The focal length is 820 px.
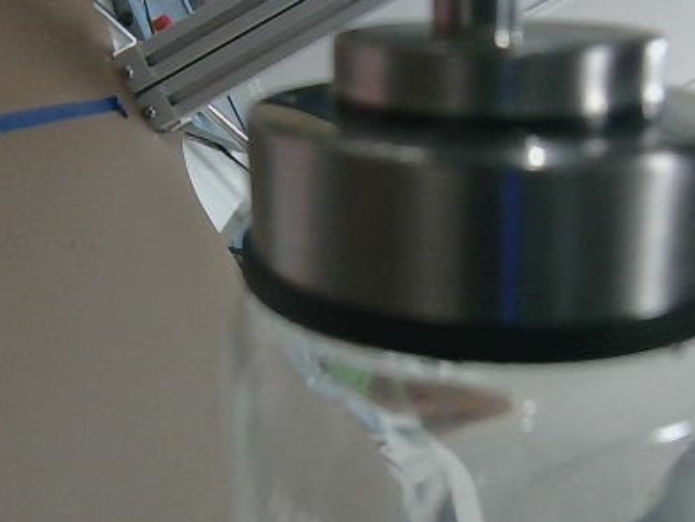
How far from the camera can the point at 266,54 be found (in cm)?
59.9

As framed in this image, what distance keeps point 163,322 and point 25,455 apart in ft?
0.563

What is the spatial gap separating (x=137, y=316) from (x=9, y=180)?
0.345 feet

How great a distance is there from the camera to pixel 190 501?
1.440 feet

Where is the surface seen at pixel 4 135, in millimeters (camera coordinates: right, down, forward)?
(-180, -66, 439)

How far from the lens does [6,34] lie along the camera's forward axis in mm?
490

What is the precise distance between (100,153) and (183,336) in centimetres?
12.9

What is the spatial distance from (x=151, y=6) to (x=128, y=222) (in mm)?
570

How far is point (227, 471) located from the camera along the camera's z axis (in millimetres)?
492

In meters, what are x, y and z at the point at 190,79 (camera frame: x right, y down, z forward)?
(-0.115, -0.134, 0.608)

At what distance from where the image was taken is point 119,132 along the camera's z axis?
0.573m

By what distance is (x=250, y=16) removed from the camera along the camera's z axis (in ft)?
1.940

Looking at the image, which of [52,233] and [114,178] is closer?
[52,233]

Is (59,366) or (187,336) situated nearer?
(59,366)

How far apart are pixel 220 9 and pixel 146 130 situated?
0.343 feet

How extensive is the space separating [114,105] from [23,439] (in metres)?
0.302

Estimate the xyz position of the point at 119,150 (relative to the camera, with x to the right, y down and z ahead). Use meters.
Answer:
(-0.154, -0.075, 0.562)

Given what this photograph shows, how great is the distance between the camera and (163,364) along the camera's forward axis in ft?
1.581

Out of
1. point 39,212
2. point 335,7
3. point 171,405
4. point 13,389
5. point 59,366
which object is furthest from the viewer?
point 335,7

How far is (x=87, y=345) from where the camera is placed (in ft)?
1.379

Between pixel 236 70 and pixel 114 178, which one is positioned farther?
pixel 236 70

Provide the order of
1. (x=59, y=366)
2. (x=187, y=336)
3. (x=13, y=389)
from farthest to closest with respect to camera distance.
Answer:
(x=187, y=336), (x=59, y=366), (x=13, y=389)

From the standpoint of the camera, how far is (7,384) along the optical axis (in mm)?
352
